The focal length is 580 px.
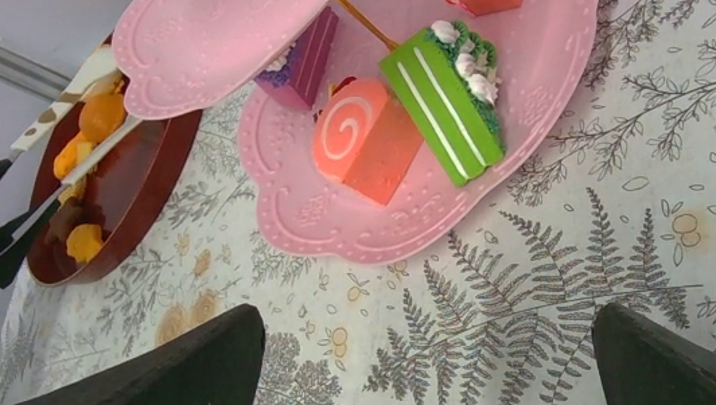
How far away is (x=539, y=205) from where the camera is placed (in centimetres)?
25.3

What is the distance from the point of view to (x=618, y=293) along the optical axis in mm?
213

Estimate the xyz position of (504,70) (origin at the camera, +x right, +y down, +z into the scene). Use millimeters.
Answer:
(74, -66, 290)

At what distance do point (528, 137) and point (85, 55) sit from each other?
0.70 metres

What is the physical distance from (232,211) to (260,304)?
0.291ft

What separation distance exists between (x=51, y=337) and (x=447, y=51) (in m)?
0.50

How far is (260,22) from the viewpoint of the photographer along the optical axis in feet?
0.84

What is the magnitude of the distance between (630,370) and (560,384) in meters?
0.11

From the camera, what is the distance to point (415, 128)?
1.003ft

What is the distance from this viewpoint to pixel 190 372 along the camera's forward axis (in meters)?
0.11

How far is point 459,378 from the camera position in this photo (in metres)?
0.25

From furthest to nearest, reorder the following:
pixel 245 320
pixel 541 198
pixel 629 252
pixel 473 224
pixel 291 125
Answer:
pixel 291 125 → pixel 473 224 → pixel 541 198 → pixel 629 252 → pixel 245 320

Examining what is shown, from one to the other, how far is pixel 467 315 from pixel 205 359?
165mm

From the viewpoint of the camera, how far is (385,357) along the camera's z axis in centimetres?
28.4

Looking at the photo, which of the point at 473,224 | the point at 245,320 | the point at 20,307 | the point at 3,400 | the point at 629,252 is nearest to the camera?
the point at 245,320

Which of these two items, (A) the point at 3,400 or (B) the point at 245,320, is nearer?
(B) the point at 245,320

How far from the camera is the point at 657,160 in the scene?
0.724ft

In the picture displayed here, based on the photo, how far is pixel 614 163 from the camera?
0.766 feet

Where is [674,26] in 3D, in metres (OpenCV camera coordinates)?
(0.134, -0.075, 0.236)

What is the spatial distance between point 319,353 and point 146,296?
0.718 ft

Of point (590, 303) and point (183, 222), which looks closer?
point (590, 303)

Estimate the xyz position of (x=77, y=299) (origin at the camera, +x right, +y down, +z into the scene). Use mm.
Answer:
(-262, 93, 577)
